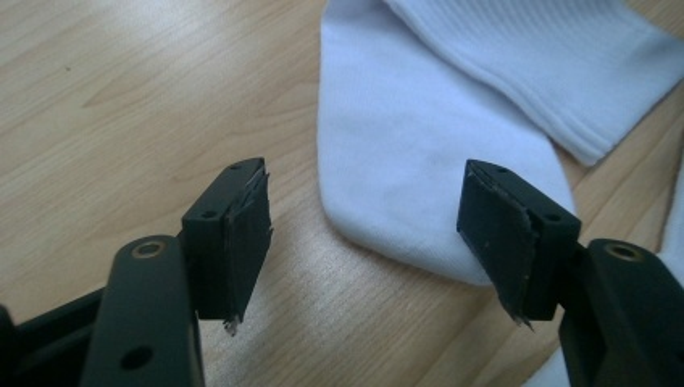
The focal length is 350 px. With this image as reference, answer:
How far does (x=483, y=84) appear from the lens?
134 millimetres

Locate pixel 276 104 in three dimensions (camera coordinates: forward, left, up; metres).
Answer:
(0.139, 0.026, 0.036)

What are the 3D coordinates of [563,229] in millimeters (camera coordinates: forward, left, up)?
(68, -43, -7)

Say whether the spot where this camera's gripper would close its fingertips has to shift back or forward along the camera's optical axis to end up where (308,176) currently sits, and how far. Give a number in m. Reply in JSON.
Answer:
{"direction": "forward", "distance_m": 0.019}

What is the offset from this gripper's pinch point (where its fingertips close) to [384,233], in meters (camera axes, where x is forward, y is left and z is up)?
(0.002, -0.009, -0.017)

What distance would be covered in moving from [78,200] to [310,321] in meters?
0.10

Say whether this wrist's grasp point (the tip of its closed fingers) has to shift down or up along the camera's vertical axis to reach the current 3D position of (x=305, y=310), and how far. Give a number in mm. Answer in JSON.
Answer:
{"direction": "down", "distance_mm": 41}

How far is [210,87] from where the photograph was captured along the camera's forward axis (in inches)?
5.65

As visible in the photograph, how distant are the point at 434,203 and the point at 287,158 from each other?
5.6 centimetres

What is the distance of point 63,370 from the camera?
0.06m

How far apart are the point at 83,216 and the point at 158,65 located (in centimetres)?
7.0

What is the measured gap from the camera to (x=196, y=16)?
0.16 m

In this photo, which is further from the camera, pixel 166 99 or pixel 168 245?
pixel 166 99

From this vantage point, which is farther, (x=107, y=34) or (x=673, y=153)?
(x=107, y=34)

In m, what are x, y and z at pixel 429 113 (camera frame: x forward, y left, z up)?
(0.129, -0.032, 0.030)

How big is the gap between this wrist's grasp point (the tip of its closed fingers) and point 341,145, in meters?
0.02

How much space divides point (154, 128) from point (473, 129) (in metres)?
0.12

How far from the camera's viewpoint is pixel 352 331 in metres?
0.10

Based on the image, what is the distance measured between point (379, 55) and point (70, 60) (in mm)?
135

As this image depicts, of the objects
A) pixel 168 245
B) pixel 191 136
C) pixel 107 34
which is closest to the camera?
pixel 168 245

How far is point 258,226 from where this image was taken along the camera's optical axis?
3.56 inches

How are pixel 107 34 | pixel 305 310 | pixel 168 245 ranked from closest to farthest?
pixel 168 245 < pixel 305 310 < pixel 107 34

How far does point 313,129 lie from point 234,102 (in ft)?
0.12

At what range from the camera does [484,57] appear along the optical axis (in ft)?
0.45

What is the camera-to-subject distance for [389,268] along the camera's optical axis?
11.3 cm

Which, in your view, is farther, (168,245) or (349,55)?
(349,55)

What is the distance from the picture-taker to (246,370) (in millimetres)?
102
